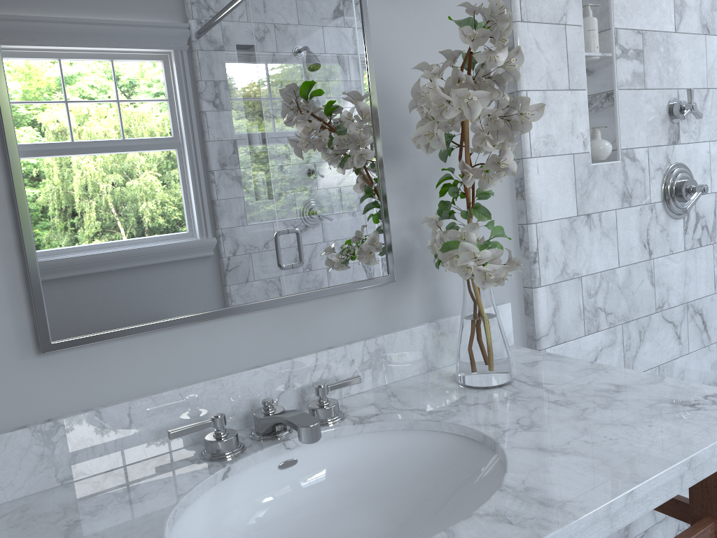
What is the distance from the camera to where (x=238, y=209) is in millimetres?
1151

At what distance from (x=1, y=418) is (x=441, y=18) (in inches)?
46.6

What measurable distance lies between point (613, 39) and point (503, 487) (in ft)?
14.4

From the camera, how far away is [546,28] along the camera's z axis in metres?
4.66

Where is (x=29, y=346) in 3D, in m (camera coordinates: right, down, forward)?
(-0.53, 0.12, 1.00)

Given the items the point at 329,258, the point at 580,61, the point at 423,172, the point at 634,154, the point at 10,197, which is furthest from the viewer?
the point at 580,61

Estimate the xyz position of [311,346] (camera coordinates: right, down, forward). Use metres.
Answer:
(-0.10, 0.16, 1.28)

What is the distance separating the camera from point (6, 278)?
0.98 meters

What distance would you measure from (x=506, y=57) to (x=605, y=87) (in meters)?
3.91

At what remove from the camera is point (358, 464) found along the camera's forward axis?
3.76 ft

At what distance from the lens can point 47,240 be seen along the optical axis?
984 millimetres

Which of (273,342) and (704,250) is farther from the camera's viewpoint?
(704,250)

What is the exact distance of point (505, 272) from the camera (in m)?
1.09

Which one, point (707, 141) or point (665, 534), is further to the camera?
point (707, 141)

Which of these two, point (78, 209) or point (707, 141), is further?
point (707, 141)

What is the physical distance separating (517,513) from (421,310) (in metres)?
0.67

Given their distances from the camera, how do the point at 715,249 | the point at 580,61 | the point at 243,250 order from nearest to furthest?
1. the point at 243,250
2. the point at 715,249
3. the point at 580,61

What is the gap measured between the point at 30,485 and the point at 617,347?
3.59 metres

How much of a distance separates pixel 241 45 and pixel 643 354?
3443 mm

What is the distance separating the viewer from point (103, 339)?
1033 mm

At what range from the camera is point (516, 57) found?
41.6 inches

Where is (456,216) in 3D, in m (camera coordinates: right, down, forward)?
(0.23, -0.12, 1.46)

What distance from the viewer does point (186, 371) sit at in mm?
1139
